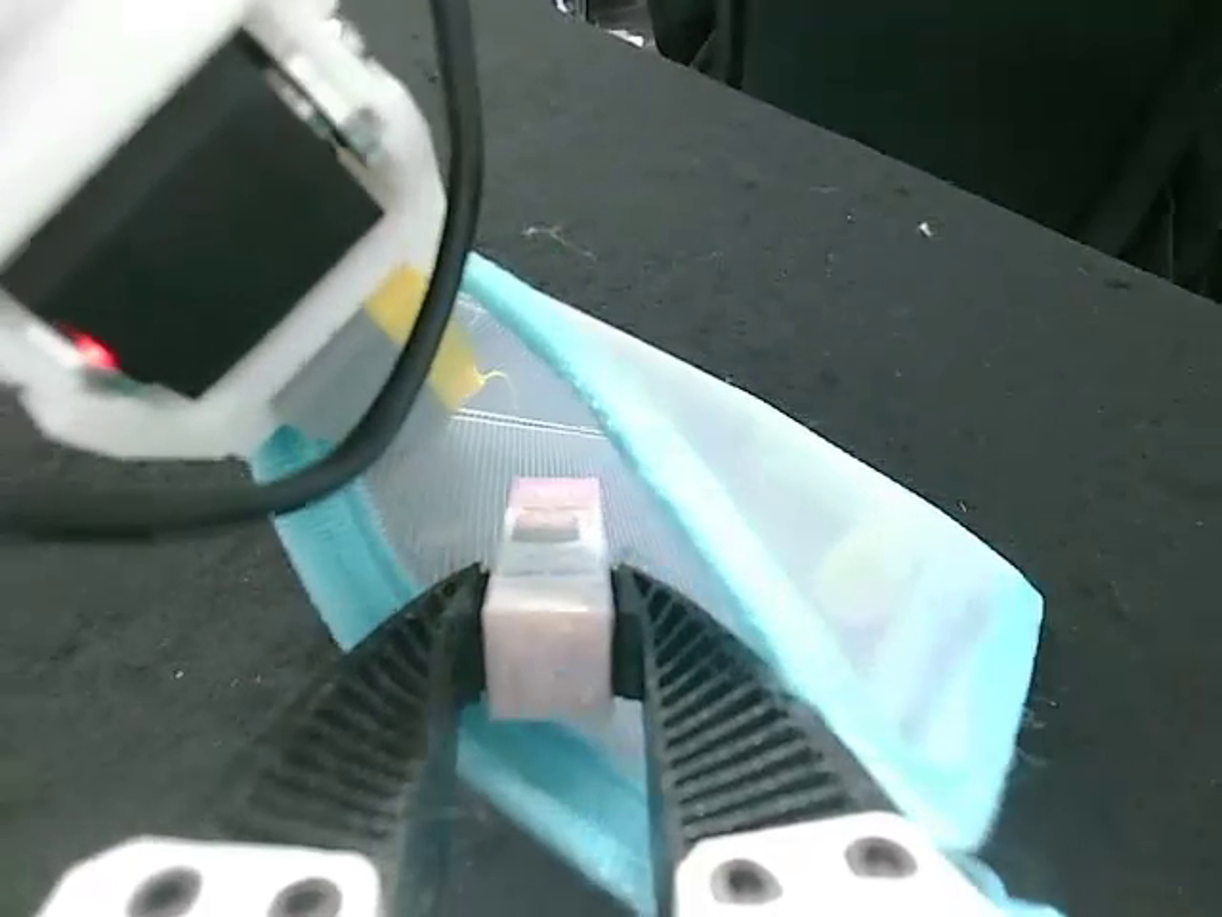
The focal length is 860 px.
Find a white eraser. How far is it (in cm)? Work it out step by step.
Position in the image: (548, 610)
Edges: (485, 599), (611, 599)
Apparent span = 611 - 485 = 126 px
Real span: about 1.8 cm
Distance = focal length * real span / apparent span = 860 * 1.8 / 126 = 12.3 cm
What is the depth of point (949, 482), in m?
0.291
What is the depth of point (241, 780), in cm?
8.5
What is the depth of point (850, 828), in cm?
7.8
